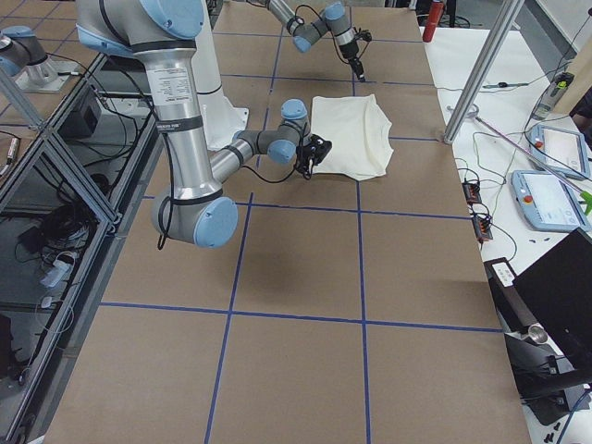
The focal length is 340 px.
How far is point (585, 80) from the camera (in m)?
1.575
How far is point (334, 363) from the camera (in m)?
0.942
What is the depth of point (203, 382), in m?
0.915
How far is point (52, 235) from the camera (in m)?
2.001
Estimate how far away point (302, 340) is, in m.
0.979
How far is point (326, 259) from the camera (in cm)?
112.7
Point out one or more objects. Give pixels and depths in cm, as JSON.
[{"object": "cream long-sleeve printed shirt", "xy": [358, 129], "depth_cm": 147.4}, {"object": "grabber reach tool", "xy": [474, 110], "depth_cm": 172.9}, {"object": "aluminium frame post", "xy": [507, 16], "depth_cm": 101.3}, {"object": "green strap wristwatch", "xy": [499, 84], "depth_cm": 187.0}, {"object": "red cylinder bottle", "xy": [435, 15], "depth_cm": 198.9}]
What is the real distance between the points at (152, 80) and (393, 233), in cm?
88.0
